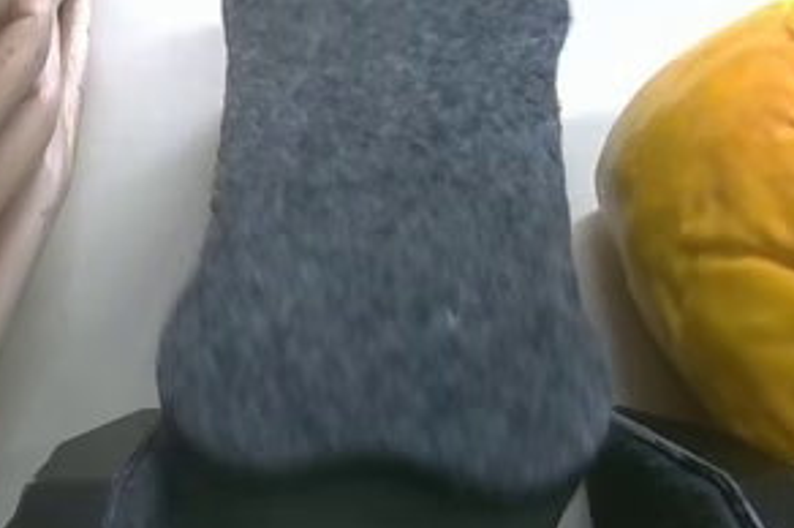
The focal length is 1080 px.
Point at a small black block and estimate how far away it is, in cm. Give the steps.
Pixel: (387, 259)
Opposite edges: (202, 250), (574, 268)
Size in pixels = sqrt((574 - 202)^2 + (268 - 250)^2) = 372 px
True size ≈ 3.2 cm
Depth = focal length * true size / size in pixels = 1080 * 3.2 / 372 = 9.3 cm
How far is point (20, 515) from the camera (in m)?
0.080
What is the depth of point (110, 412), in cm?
10.8
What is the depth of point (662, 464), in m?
0.086
